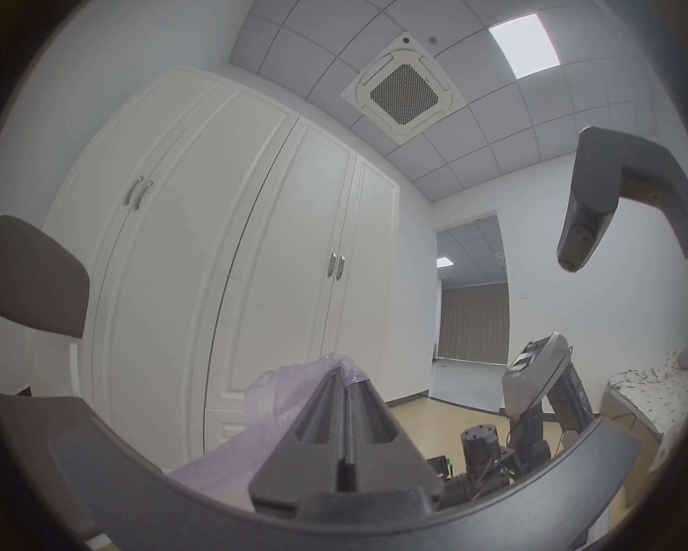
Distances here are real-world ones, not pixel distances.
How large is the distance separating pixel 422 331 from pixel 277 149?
2.30m

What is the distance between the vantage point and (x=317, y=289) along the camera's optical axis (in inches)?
29.09

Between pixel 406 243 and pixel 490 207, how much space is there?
1.31m

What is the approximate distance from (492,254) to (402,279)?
3.54 meters

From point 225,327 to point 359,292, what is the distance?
58.0 centimetres

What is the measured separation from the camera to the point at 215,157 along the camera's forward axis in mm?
535

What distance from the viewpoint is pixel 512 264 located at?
5.441 ft

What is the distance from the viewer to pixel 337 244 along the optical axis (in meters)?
0.82

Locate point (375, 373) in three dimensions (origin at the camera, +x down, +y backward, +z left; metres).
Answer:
(0.494, -0.866, -0.160)

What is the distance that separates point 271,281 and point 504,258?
533.7cm

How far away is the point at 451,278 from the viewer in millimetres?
5935

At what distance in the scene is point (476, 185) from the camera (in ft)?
7.15

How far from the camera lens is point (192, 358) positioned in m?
0.44

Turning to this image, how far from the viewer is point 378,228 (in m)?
1.01

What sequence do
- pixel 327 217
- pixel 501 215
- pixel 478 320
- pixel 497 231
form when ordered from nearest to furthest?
pixel 327 217
pixel 501 215
pixel 497 231
pixel 478 320

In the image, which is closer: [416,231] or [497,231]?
[416,231]

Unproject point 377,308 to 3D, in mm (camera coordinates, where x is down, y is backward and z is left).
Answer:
(165, -928, -172)

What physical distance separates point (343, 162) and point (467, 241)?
378.8 centimetres

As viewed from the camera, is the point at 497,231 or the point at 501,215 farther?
the point at 497,231

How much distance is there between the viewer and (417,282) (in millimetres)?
2195

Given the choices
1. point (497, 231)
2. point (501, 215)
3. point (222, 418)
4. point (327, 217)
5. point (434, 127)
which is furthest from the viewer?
point (497, 231)

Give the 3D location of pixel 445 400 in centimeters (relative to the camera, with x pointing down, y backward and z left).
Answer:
(160.0, -193.1, -131.6)
